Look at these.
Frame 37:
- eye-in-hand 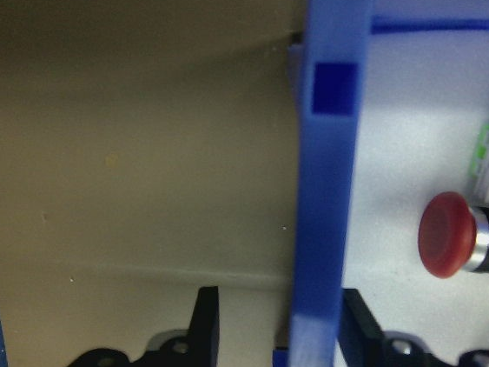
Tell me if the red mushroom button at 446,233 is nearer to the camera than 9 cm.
nope
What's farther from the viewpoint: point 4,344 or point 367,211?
Of point 4,344 and point 367,211, the more distant from the viewpoint is point 4,344.
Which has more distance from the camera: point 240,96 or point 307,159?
For point 307,159 versus point 240,96, the deeper object is point 240,96.
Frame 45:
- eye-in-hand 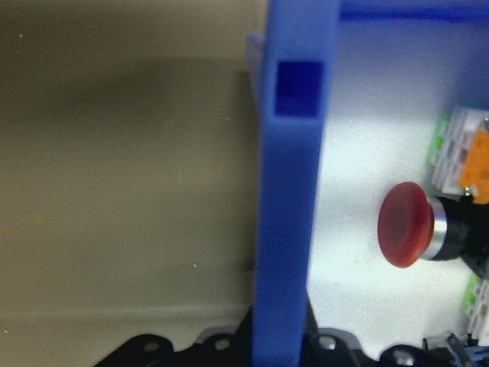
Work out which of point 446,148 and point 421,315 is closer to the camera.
Point 446,148 and point 421,315 differ in depth, and the closer of them is point 446,148.
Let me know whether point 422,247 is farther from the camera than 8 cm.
yep
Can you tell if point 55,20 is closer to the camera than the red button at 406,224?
nope
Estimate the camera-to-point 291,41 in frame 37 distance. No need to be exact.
From the lens, point 291,41 in frame 37 is about 21 cm away.
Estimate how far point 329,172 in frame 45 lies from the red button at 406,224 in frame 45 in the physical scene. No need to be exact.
A string stretched from the red button at 406,224 in frame 45 to point 329,172 in frame 45 would measure 4 cm.
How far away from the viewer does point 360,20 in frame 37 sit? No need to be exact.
Point 360,20 in frame 37 is at a depth of 8 cm.
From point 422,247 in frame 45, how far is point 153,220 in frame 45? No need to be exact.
Point 153,220 in frame 45 lies at a distance from point 422,247 in frame 45 of about 17 cm.
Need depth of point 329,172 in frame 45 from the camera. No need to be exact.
Looking through the camera, point 329,172 in frame 45 is about 20 cm away.
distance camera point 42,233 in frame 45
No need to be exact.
Point 42,233 in frame 45 sits 27 cm from the camera.
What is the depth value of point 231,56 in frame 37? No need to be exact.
The estimated depth of point 231,56 in frame 37 from the camera is 21 cm.
